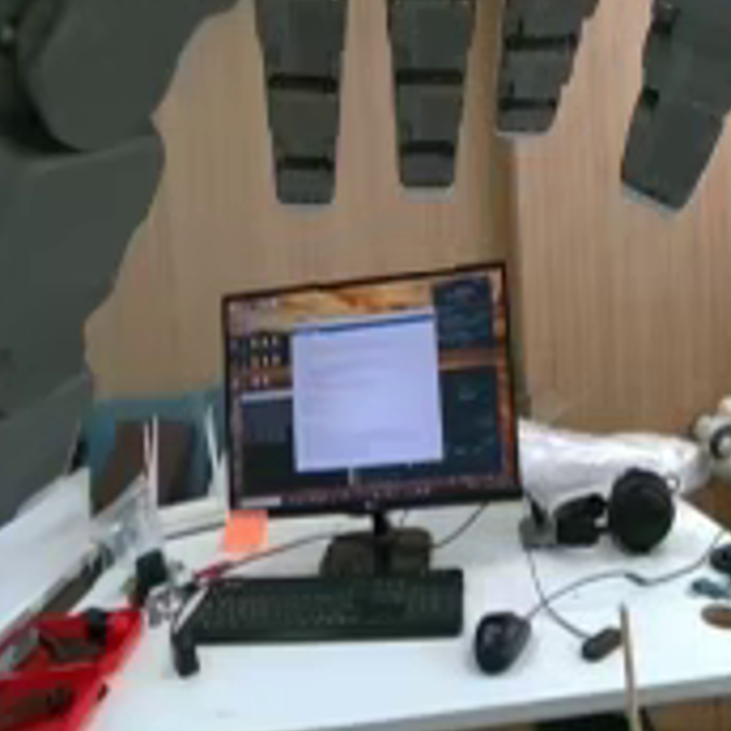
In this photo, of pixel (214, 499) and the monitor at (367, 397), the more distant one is pixel (214, 499).
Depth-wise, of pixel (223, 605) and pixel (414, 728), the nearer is pixel (414, 728).
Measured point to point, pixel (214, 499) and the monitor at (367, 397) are 24 in apart.
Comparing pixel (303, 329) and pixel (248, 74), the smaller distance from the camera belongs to pixel (303, 329).
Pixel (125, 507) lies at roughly 43 in from the camera.
